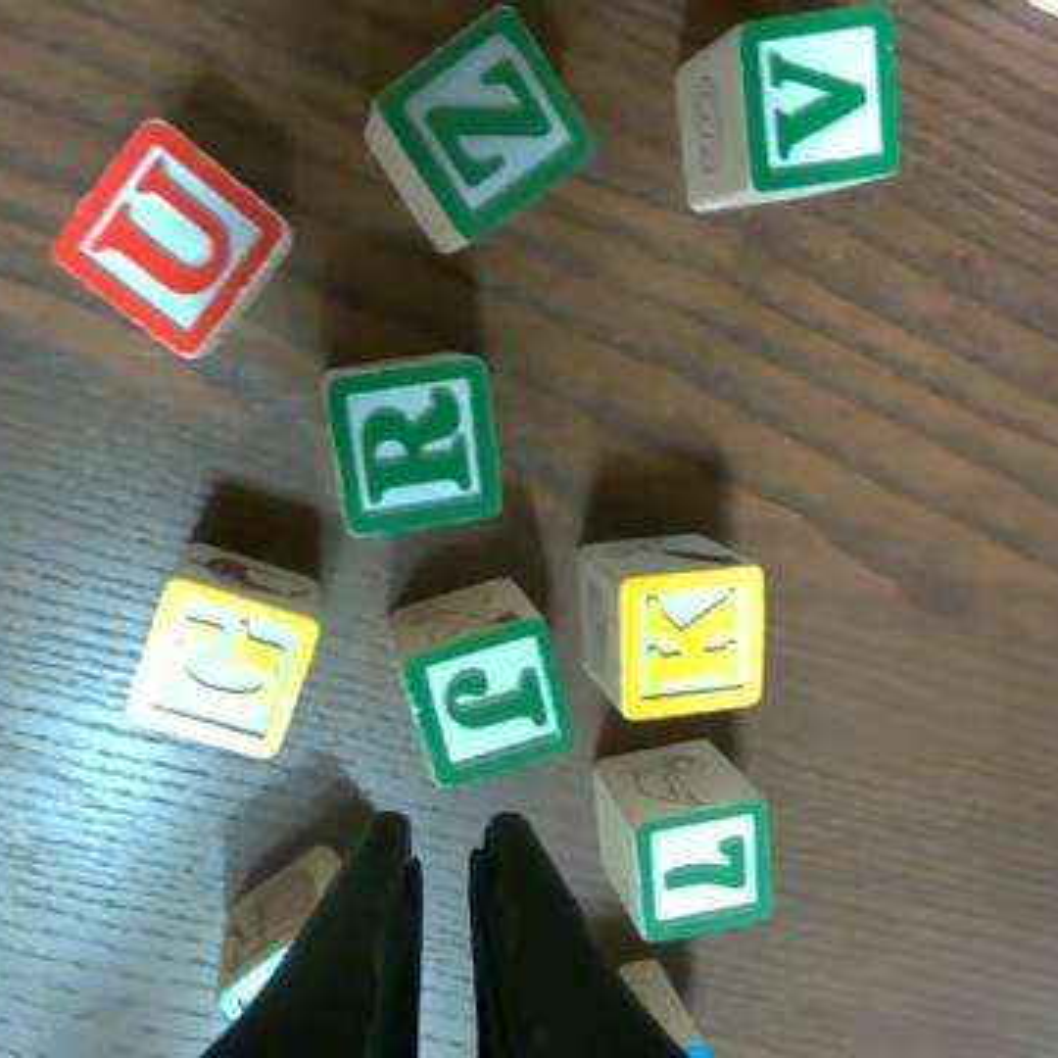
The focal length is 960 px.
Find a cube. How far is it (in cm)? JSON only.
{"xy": [789, 101], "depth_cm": 17.3}
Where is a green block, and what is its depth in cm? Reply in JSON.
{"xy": [409, 407], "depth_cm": 17.5}
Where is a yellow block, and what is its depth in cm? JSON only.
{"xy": [689, 612], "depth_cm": 19.1}
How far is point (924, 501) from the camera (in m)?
0.226
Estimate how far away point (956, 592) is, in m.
0.233
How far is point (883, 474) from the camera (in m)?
0.223
